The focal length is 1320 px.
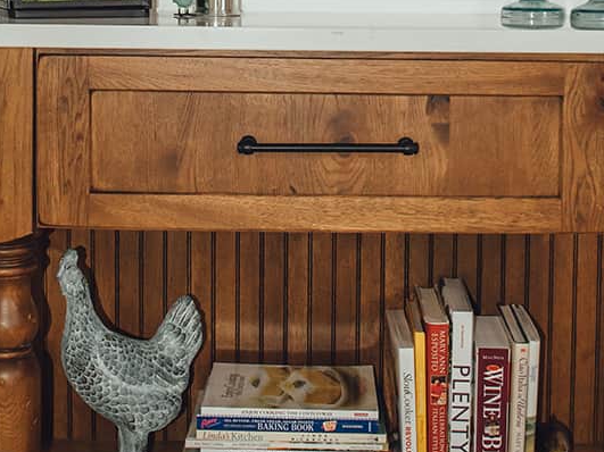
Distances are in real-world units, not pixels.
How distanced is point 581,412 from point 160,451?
1.94 ft

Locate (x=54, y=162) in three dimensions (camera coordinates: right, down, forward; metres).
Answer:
(-0.27, -0.07, 1.45)

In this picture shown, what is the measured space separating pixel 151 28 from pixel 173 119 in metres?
0.10

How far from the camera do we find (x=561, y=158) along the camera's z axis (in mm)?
1453

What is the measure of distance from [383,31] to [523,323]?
1.49ft

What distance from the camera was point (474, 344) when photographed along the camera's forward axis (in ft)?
5.30

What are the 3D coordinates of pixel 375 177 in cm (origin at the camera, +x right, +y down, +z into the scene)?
(8, -5, 145)

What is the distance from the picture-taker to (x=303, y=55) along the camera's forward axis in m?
1.45

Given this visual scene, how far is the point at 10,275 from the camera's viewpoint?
1.47 meters

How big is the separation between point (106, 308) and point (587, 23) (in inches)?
30.1

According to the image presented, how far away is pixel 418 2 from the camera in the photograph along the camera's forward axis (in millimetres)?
1822

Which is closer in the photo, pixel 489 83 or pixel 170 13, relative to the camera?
pixel 489 83

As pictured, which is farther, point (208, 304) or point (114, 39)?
point (208, 304)

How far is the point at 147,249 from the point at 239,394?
28cm

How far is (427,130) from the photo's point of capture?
145 centimetres

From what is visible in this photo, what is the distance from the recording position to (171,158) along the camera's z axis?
1.46 meters

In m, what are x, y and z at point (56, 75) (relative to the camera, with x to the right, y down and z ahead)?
(-0.27, -0.16, 1.44)

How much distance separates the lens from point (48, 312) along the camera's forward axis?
1.84 metres

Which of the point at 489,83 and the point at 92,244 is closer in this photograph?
the point at 489,83

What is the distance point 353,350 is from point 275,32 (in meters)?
0.57

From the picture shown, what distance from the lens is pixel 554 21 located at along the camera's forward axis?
5.08ft
